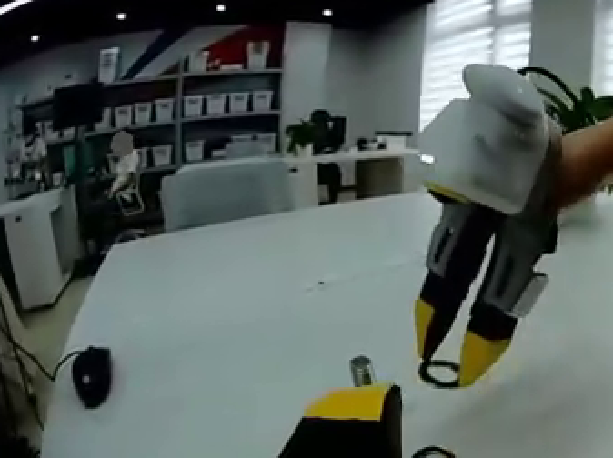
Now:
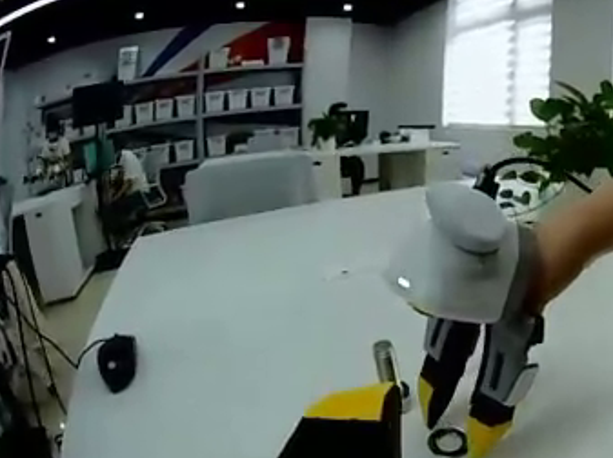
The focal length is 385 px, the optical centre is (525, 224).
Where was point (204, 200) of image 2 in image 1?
[181, 207]
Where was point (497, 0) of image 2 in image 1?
[476, 7]
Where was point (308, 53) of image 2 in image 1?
[287, 58]
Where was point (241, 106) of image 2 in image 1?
[219, 111]
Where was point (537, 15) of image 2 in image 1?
[516, 22]
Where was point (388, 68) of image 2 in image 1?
[366, 74]
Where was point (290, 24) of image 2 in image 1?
[269, 28]
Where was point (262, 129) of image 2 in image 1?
[240, 135]
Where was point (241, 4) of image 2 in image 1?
[221, 7]
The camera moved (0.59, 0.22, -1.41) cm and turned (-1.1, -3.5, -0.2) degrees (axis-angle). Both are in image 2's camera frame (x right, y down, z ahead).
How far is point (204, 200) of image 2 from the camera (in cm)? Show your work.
Match in image 1: (181, 207)
Lens distortion: too large to triangulate
Depth ≈ 94.0 cm
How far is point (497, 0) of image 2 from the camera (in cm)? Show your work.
Match in image 1: (476, 7)
Lens distortion: too large to triangulate
Depth ≈ 343.8 cm
